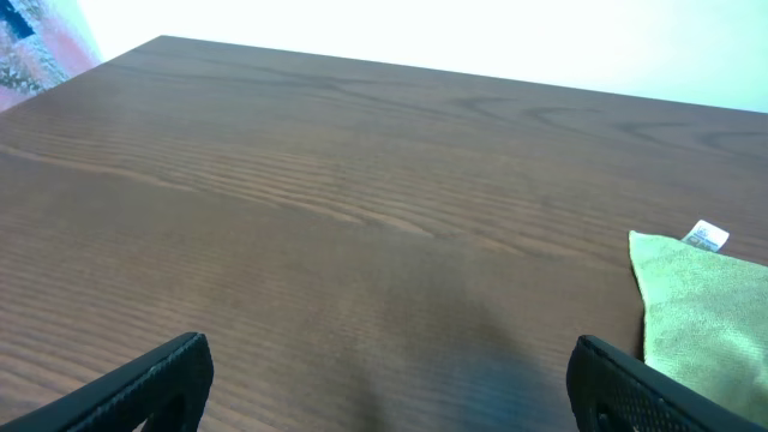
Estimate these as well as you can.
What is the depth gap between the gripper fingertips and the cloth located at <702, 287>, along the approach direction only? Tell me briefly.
15.1 centimeters forward.
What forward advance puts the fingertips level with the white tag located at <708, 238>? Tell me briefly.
Around 21.2 centimeters to go.
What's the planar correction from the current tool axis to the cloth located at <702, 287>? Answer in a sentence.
Move the gripper 22.2 centimeters right and 9.1 centimeters down.
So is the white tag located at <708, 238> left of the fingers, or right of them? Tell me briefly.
From what I can see, right.
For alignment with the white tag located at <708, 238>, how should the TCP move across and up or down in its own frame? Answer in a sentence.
Go 27.0 centimeters right and 8.6 centimeters down.
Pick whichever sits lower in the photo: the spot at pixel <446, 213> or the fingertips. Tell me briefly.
The fingertips are lower in the photo.
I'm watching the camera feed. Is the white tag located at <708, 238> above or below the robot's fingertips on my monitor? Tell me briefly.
In the picture, the white tag located at <708, 238> is above the robot's fingertips.
